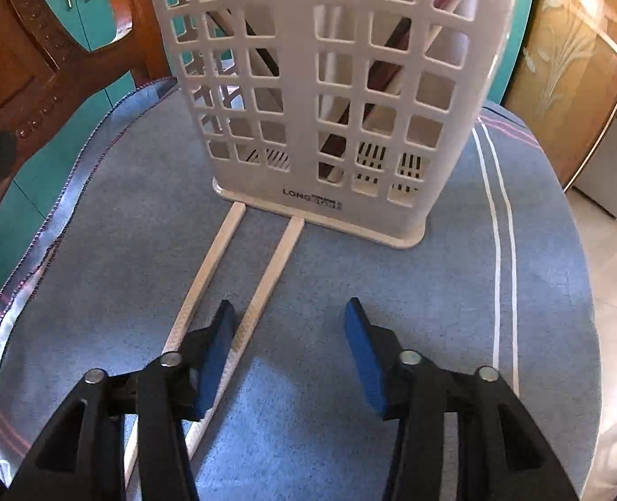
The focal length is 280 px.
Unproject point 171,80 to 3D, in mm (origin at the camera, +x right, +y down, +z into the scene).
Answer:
(-143, -179, 224)

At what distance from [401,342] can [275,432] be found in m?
0.067

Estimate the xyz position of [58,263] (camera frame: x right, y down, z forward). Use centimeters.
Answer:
(-15.8, 1.1, 12.1)

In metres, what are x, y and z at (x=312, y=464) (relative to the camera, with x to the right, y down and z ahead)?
(0.003, 0.087, 0.087)

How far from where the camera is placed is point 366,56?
0.076m

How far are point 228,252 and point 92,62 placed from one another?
0.194 meters

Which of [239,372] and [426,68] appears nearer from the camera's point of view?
[426,68]

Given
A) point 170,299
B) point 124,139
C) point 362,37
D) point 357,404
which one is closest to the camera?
point 362,37

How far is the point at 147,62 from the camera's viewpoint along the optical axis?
182mm

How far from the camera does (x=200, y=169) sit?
0.551ft

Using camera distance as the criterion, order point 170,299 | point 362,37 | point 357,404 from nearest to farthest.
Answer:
point 362,37, point 357,404, point 170,299

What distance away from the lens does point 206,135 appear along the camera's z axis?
127 mm

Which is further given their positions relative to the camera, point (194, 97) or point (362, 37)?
point (194, 97)

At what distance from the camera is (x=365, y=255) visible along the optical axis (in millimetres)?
139

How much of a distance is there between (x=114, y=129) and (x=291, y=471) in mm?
274

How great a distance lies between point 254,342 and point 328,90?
4.28 inches

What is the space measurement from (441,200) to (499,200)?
4.9 centimetres

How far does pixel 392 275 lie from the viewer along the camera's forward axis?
133mm

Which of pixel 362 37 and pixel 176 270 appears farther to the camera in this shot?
pixel 176 270

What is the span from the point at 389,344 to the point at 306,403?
0.043 metres

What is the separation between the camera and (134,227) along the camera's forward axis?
0.142 meters

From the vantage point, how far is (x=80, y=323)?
0.355 ft

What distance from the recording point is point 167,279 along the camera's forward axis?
12.8 centimetres
